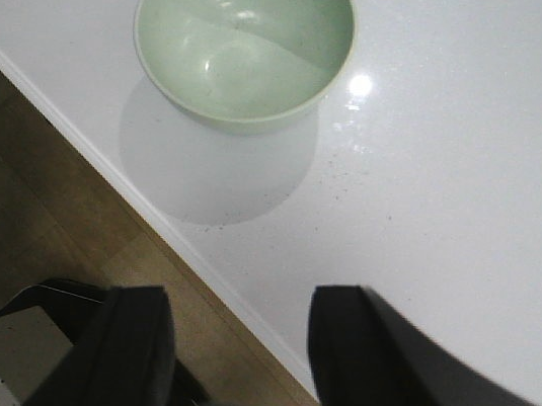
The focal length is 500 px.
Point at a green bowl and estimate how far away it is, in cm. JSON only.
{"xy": [244, 38], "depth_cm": 36.4}
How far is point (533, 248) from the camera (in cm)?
31.1
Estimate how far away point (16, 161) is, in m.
1.364
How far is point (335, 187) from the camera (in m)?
0.328
